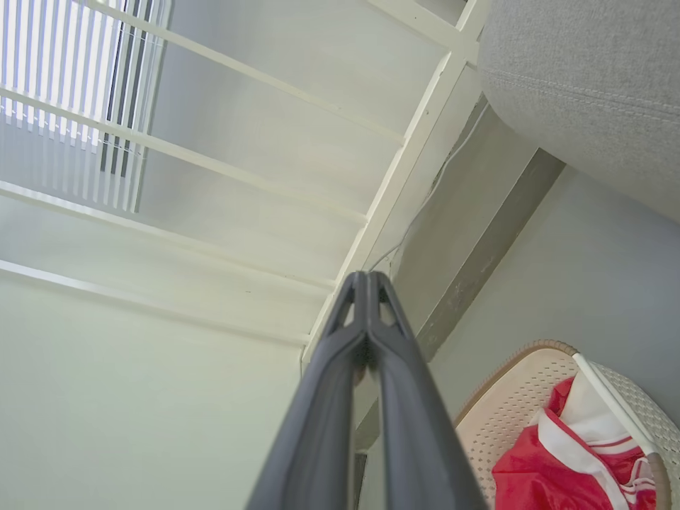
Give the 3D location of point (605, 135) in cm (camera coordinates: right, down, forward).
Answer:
(18.2, -8.2, 22.5)

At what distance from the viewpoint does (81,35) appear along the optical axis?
708 millimetres

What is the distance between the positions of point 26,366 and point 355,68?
1050 mm

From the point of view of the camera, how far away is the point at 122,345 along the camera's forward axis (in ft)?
2.792

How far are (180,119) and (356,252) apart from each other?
57.5 cm

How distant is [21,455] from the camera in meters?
0.725

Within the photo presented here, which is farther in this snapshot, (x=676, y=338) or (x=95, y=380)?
(x=95, y=380)

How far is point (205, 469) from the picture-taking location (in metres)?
0.845

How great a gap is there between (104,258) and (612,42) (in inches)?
40.73

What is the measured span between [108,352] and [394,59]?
39.93 inches

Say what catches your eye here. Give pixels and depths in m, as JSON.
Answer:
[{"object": "basket", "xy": [673, 452], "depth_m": 0.280}]

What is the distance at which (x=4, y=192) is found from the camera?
0.724 metres

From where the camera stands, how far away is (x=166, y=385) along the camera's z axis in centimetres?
86.2

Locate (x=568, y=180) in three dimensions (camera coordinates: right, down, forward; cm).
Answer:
(41.1, -13.3, 59.7)

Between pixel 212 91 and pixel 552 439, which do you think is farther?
pixel 212 91

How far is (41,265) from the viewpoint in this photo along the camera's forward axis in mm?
835

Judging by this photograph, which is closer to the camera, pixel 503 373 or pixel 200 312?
pixel 503 373

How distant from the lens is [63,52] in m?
0.707
